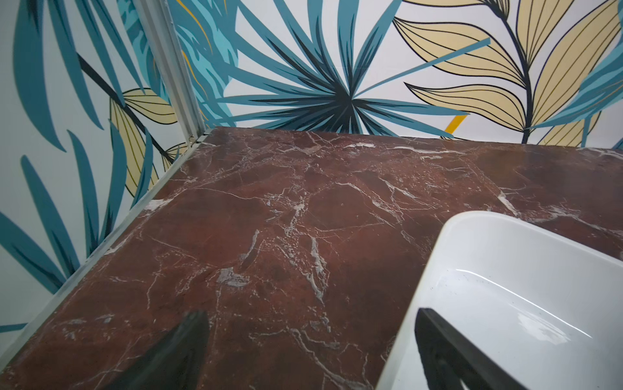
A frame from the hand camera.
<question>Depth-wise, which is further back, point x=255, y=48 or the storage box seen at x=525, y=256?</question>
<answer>point x=255, y=48</answer>
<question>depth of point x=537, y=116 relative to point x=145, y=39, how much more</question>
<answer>5.8 centimeters</answer>
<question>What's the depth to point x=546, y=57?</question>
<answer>34.9 centimeters</answer>
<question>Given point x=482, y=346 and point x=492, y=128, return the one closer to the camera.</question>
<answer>point x=482, y=346</answer>
